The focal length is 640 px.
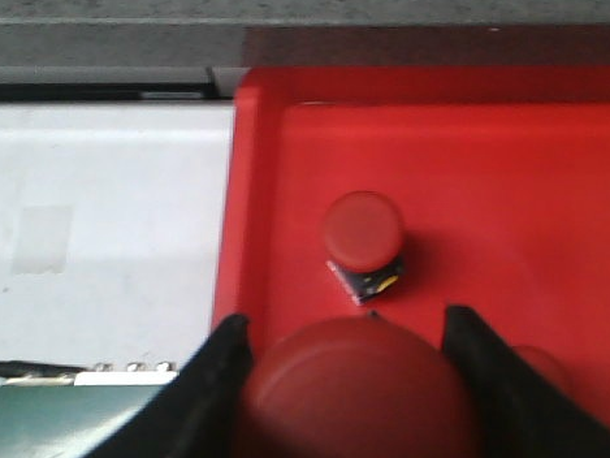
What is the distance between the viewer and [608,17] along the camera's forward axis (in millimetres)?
292

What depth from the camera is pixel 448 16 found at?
29.9 cm

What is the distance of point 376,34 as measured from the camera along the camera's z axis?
0.309 meters

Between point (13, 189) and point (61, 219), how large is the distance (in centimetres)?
3.9

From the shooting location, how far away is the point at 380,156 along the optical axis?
379 mm

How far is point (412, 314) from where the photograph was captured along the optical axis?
34.4cm

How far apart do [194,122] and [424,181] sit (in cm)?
14.8

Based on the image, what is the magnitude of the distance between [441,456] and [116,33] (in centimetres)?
29.5

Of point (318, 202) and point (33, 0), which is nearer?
point (33, 0)

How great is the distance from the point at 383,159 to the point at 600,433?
0.311 meters

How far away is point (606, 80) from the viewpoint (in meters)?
0.349

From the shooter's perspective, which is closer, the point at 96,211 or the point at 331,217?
the point at 331,217

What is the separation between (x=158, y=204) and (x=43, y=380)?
12.8 cm

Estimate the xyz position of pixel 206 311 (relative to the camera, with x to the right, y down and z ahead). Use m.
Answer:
(-0.054, 0.045, 0.358)

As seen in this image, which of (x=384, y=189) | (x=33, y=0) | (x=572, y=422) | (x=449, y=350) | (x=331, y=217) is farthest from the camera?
(x=384, y=189)

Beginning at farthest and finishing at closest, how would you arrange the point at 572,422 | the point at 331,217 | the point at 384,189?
the point at 384,189 > the point at 331,217 > the point at 572,422

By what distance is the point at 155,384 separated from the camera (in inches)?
10.98

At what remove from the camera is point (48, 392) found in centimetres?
28.5

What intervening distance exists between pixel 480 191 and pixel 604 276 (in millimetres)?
79

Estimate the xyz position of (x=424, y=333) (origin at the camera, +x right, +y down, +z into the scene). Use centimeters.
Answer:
(6.3, 5.5, 34.0)

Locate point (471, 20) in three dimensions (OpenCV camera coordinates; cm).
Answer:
(8.0, -10.0, 29.8)

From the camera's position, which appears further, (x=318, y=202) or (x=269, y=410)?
(x=318, y=202)

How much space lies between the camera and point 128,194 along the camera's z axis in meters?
0.390
